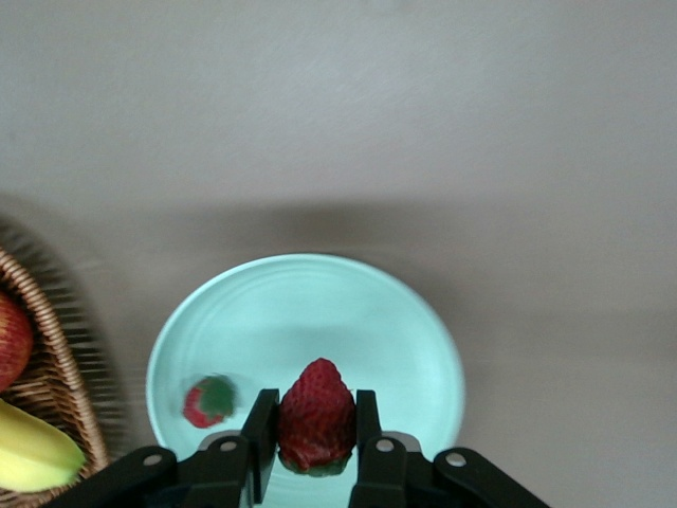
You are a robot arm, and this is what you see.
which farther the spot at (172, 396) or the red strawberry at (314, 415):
the spot at (172, 396)
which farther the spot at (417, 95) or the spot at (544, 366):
the spot at (544, 366)
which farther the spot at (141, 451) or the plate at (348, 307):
the plate at (348, 307)
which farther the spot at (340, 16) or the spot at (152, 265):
the spot at (152, 265)
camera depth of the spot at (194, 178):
24.8 cm
